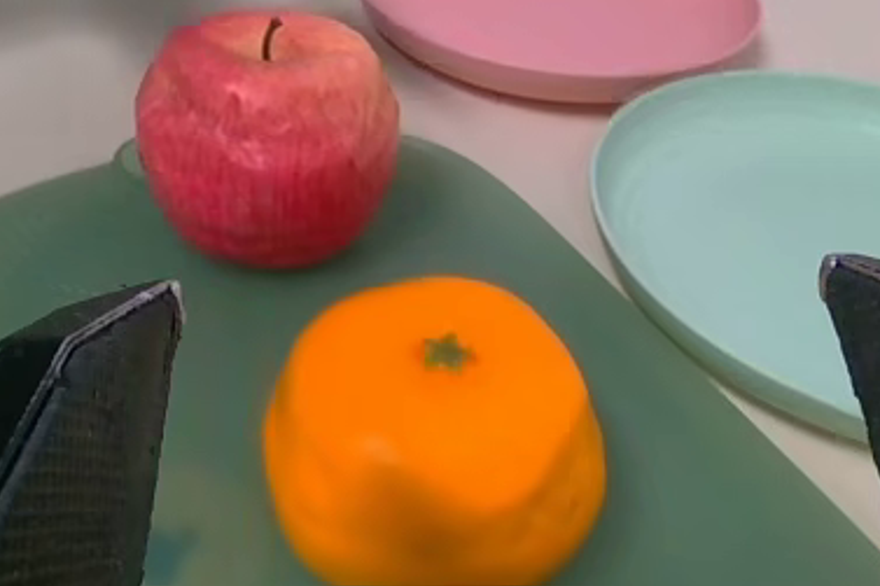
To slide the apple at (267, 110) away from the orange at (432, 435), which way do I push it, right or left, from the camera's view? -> Left.
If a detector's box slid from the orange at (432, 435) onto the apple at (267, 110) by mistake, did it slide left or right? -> Left.
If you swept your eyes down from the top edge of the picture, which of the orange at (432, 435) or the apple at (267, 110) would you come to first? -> The apple.
